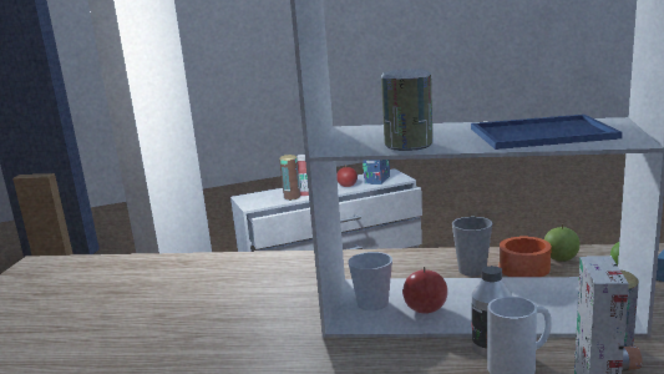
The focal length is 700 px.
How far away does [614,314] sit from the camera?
0.818 m

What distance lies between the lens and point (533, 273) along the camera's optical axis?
1.267 meters

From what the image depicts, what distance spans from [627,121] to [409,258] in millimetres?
503

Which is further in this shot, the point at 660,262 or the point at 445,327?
the point at 660,262

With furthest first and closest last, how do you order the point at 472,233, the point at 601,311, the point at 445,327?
the point at 472,233
the point at 445,327
the point at 601,311

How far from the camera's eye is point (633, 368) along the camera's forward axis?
3.098ft

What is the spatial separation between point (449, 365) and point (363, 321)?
0.635ft

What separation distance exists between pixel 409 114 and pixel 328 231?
0.864 ft

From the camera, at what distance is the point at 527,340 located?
0.940m

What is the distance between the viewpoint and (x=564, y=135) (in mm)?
1050

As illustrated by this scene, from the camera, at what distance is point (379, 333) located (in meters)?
1.111

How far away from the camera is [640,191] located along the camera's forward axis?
1071 millimetres

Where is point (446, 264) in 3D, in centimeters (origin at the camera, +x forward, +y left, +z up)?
(136.4, -22.6, -15.3)

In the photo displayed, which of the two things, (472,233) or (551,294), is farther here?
(472,233)

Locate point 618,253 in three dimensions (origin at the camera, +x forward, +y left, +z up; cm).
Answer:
(125.1, -52.8, -12.2)

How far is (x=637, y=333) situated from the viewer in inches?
40.86

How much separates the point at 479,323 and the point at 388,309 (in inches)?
8.28
